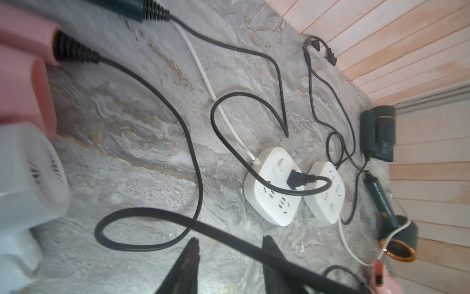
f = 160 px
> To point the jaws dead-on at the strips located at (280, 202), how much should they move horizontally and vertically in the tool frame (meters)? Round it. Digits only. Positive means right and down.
(0.07, 0.09)
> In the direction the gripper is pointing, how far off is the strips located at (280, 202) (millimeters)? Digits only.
125
